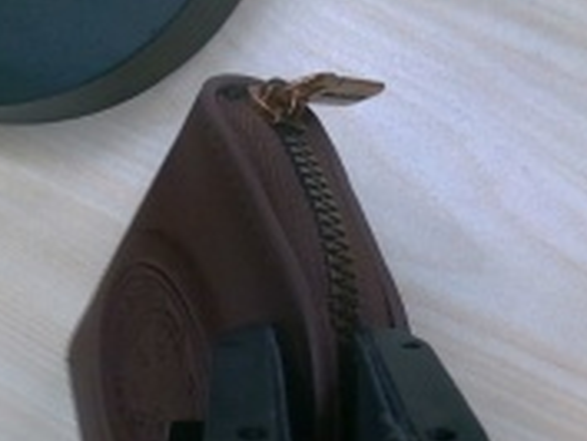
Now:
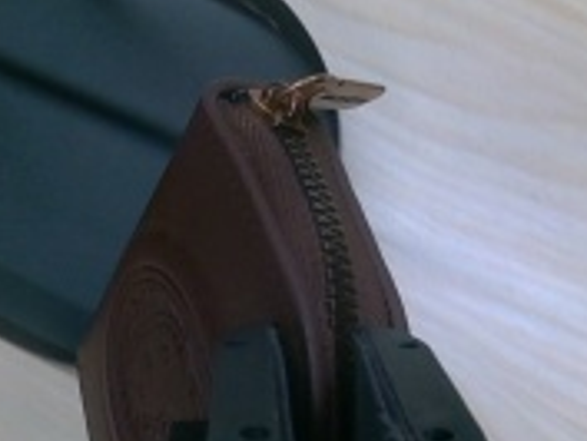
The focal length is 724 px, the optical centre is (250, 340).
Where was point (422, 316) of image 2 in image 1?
[415, 43]
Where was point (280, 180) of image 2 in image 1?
moved
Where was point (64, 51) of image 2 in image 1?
out of view
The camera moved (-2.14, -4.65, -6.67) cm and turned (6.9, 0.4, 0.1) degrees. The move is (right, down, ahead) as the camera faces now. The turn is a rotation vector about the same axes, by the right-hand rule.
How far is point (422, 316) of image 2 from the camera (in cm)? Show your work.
In image 1: (415, 43)
Lens distortion: small
Corrected for the turn = (415, 43) rotated by (-6.9, -0.4, -0.1) degrees = (403, 141)
Parallax in y = 141 − 316 = -175 px
Pixels from centre = 141 − 340 = -199 px
Depth = (focal length × move down − pixels from centre × move ahead) ÷ parallax = (724 × (-4.65) − (-199) × (-6.67)) ÷ (-175) = (-3366.6 − 1327.33) ÷ (-175) = -4693.93 ÷ (-175) = 26.8 cm
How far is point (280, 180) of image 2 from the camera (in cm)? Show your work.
In image 1: it moved, so can't triangulate
Depth by eye ≈ 13.2 cm
